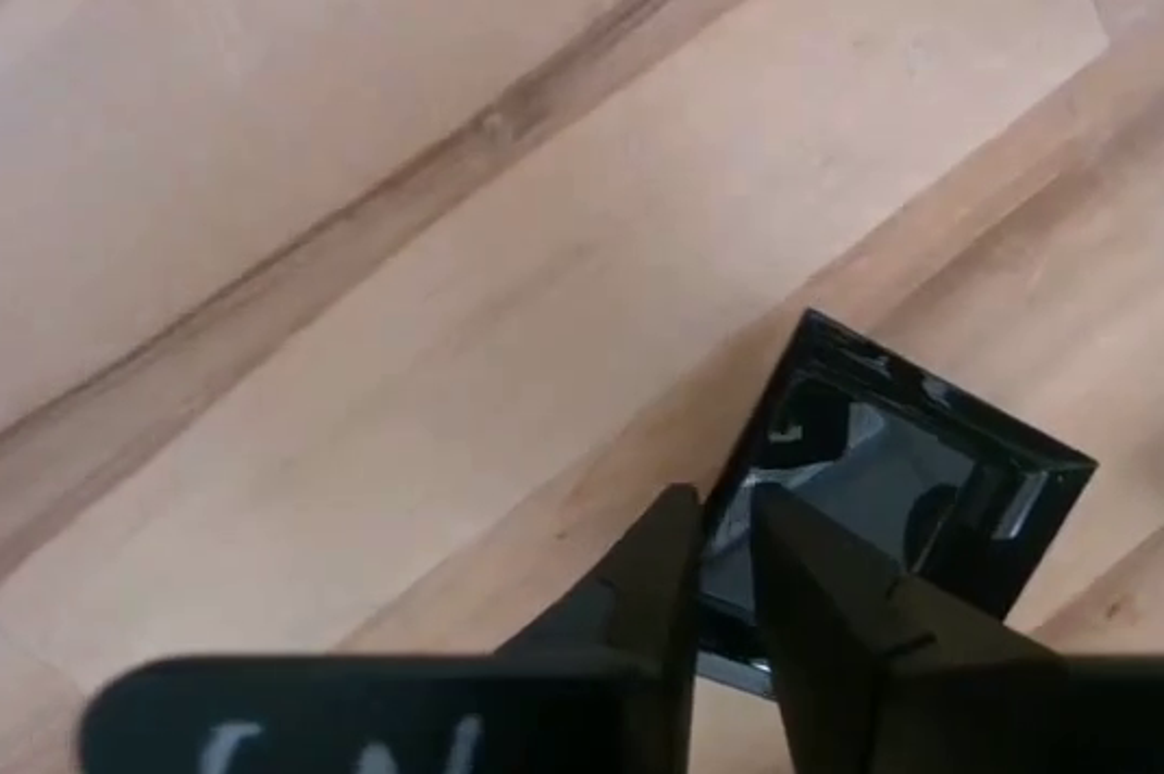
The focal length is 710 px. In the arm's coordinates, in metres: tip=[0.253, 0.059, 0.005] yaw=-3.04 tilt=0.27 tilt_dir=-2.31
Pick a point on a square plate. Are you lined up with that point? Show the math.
Square plate: at (899, 490)
Going straight down, the gripper lands at: (700, 487)
Gap right in the image ≈ 0.028 m
Gap up in the image ≈ 0.003 m
Image right, in the arm's axes = (cos(yaw), sin(yaw)) = (cos(-3.04), sin(-3.04)) = (-0.995, -0.101)
Image up, in the arm's axes = (-sin(yaw), cos(yaw)) = (0.101, -0.995)
Move = gap right · image right + gap up · image up = 0.028 · (-0.995, -0.101) + 0.003 · (0.101, -0.995) = (-0.028, -0.006) m
Goal = tip + move = (0.253, 0.059) + (-0.028, -0.006) = (0.225, 0.053) m
Length of the move = √((-0.028)² + (-0.006)²) = 0.029 m
Lined up (within 0.02 m)? 0.029 ≥ 0.02, so no
